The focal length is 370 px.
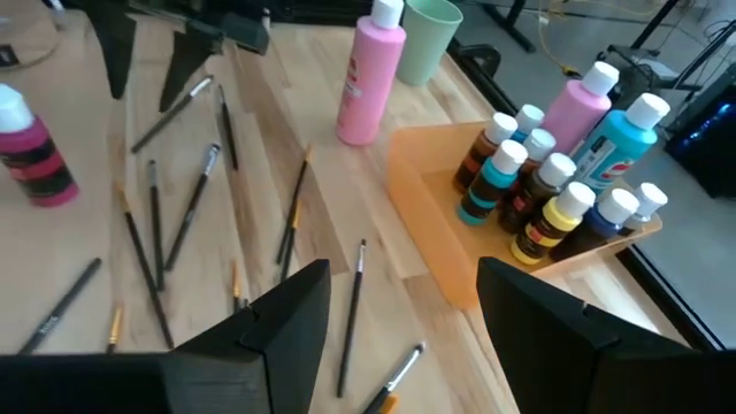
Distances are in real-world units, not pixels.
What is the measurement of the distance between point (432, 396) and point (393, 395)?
32 mm

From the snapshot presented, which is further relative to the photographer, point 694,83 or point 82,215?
point 694,83

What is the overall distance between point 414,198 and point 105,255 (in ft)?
0.86

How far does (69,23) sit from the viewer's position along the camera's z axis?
0.46m

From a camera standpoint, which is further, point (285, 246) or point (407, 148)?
point (407, 148)

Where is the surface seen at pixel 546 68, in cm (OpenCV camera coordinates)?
(130.1, -105.2, 280.5)

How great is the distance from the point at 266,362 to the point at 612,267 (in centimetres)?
47.1

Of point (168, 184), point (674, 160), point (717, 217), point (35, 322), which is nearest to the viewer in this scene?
point (35, 322)

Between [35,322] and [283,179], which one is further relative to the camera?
[283,179]

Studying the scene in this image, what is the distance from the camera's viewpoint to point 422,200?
0.34 metres

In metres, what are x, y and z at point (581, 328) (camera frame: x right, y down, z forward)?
(0.036, 0.021, 0.064)

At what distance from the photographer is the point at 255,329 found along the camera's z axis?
0.210 feet

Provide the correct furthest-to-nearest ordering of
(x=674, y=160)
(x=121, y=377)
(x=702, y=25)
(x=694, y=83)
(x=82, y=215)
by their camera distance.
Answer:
(x=702, y=25)
(x=694, y=83)
(x=674, y=160)
(x=82, y=215)
(x=121, y=377)

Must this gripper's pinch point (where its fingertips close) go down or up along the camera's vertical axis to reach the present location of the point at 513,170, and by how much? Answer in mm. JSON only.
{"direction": "up", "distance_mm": 53}

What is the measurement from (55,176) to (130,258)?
86 mm

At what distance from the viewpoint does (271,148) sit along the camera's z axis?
41.3cm

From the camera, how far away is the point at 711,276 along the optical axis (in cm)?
177.5

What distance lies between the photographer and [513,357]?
8.5 cm

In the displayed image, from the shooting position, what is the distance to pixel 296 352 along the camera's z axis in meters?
0.07

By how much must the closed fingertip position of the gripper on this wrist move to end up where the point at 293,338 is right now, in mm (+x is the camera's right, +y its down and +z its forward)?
(-26, 7, -38)

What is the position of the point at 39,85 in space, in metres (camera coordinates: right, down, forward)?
(-0.352, -0.127, 0.386)

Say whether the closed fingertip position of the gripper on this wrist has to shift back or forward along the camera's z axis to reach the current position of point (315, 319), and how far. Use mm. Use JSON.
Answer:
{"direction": "back", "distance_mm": 23}

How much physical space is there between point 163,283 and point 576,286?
0.40 meters

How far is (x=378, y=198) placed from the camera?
15.92 inches

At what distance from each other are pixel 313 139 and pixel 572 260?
0.30 metres

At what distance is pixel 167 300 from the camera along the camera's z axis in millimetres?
283

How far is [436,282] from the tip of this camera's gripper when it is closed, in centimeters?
25.5
